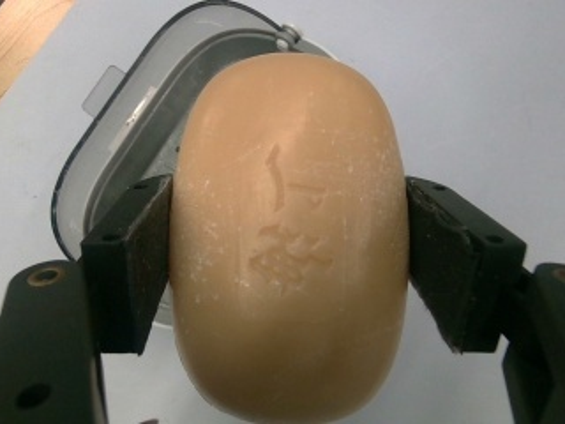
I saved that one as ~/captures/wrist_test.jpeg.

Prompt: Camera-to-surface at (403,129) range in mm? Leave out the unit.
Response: 194

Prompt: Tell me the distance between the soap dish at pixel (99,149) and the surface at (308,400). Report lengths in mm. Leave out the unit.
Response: 129

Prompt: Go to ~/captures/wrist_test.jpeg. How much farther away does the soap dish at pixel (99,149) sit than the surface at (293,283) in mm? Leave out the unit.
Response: 77

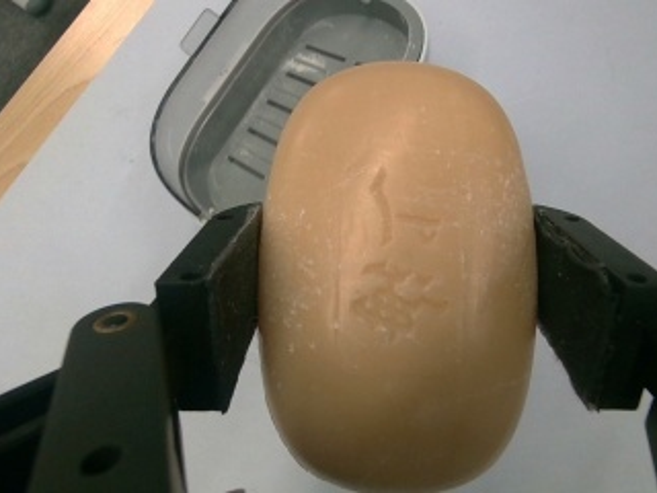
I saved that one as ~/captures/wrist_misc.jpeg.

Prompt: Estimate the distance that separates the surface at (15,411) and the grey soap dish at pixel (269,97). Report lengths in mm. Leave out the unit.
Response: 171

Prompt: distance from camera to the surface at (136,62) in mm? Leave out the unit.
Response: 268

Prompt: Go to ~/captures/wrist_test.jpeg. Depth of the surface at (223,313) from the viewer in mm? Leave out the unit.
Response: 82

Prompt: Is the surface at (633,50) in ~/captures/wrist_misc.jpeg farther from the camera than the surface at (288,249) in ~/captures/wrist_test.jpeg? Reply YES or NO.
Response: YES

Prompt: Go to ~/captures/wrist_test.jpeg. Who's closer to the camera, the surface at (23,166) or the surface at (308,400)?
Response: surface at (308,400)

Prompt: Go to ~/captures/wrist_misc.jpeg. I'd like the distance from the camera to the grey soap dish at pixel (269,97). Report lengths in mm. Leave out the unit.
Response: 212

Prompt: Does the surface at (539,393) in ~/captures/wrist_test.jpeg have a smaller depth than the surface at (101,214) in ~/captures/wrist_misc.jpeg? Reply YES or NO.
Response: YES

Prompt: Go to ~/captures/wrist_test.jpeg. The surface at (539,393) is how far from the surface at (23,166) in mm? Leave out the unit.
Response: 238

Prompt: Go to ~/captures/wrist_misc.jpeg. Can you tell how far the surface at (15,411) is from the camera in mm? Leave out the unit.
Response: 70

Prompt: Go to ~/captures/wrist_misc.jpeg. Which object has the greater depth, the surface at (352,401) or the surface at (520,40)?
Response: surface at (520,40)

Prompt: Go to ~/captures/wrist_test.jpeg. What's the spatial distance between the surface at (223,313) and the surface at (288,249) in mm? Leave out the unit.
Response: 20

